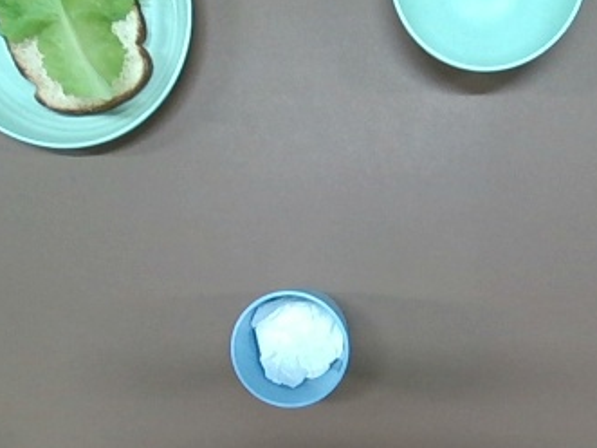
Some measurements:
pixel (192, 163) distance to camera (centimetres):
57
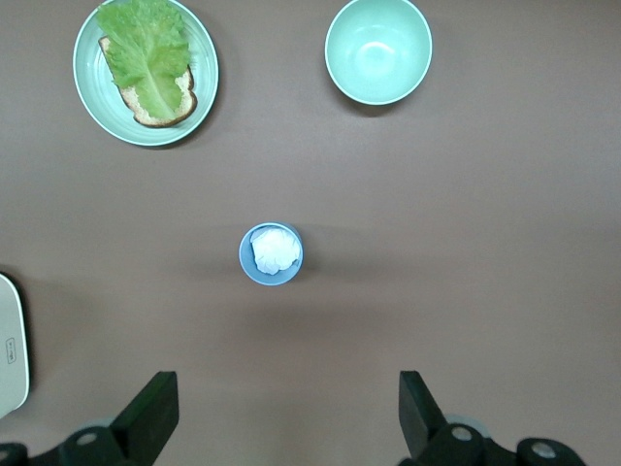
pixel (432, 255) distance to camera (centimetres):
57
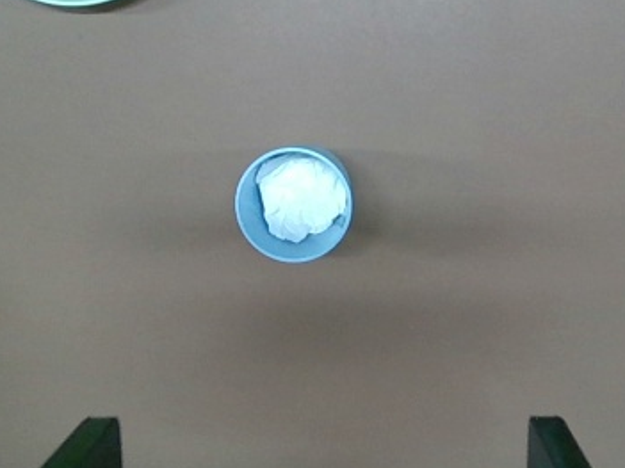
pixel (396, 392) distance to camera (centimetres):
61
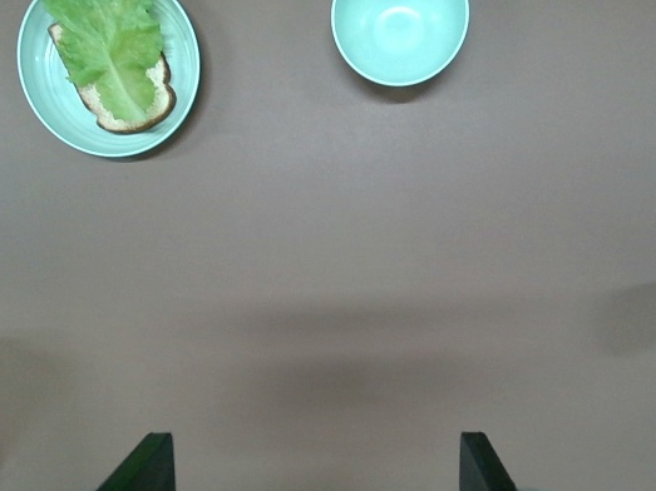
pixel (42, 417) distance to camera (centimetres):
61
